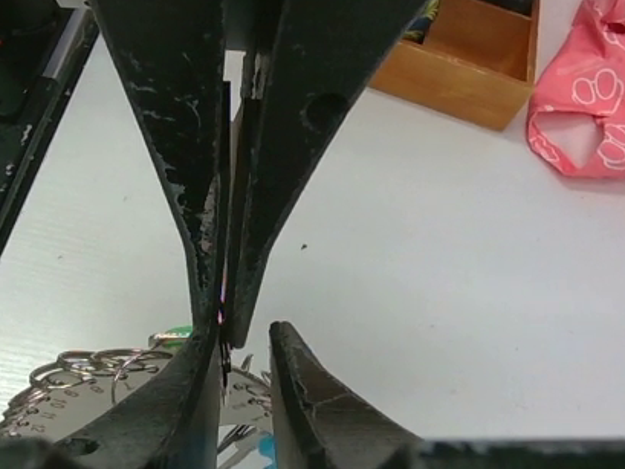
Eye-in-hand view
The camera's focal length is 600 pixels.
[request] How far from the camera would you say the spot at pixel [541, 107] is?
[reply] 19.9 in, roughly.
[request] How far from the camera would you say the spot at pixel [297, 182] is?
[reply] 4.6 in, roughly.
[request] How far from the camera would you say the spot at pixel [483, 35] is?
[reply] 21.0 in, roughly.
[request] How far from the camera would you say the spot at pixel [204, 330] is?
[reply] 5.3 in, roughly.
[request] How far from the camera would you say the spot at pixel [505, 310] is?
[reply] 16.0 in, roughly.
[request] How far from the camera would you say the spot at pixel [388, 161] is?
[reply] 17.9 in, roughly.
